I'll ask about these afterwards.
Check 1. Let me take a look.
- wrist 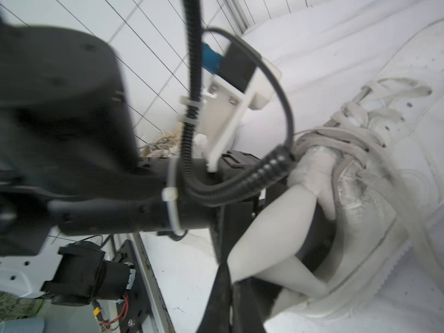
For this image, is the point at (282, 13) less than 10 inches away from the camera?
no
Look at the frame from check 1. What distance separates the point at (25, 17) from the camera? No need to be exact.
Roughly 17 inches.
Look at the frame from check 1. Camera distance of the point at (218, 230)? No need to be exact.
Approximately 5 inches.
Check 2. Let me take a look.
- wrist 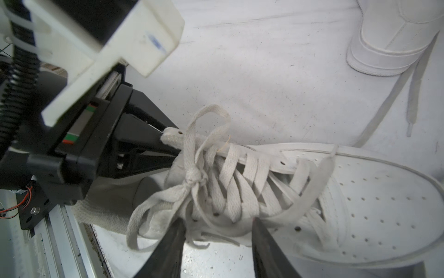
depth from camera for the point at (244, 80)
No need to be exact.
That's 11 inches.
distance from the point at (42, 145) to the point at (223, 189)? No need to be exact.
Somewhere around 4 inches.
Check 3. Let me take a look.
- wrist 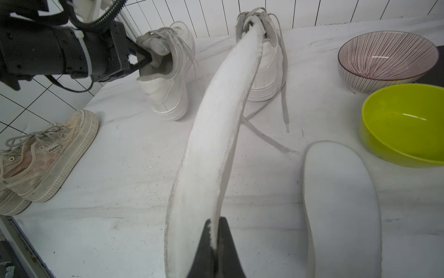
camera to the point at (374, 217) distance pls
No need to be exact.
Somewhere near 7 inches.
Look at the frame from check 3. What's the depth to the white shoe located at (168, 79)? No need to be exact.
Approximately 12 inches.
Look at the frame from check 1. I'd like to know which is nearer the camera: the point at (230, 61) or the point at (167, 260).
the point at (230, 61)
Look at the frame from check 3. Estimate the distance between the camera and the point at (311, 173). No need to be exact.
9 inches from the camera.
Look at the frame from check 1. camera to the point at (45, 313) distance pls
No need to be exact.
Its depth is about 23 inches.
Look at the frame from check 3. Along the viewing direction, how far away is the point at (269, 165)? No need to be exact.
It's roughly 10 inches from the lens.
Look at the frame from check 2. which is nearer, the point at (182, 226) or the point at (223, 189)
the point at (182, 226)
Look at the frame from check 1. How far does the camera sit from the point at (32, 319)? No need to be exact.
It's 22 inches away.
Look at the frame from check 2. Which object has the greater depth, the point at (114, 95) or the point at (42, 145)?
I think the point at (114, 95).
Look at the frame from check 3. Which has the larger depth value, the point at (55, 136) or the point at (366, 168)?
The point at (55, 136) is further.
